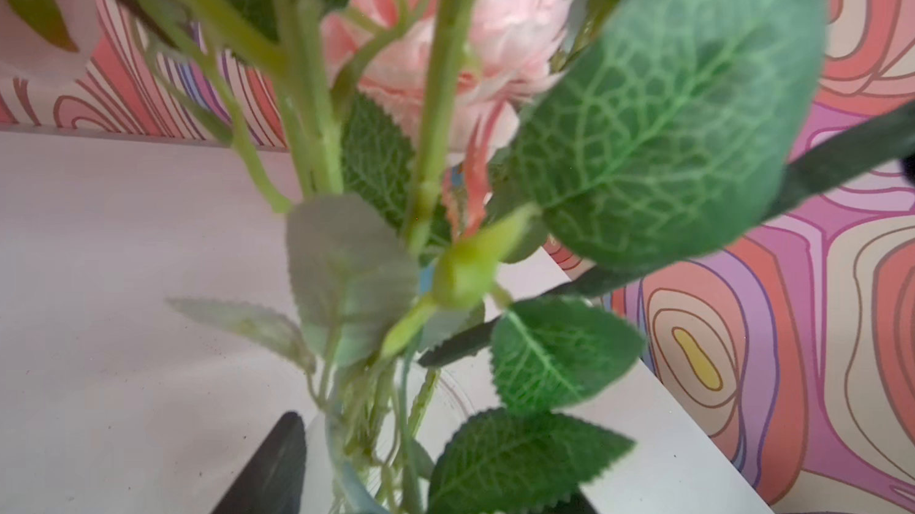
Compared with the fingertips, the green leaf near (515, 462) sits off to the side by 0.02m right.
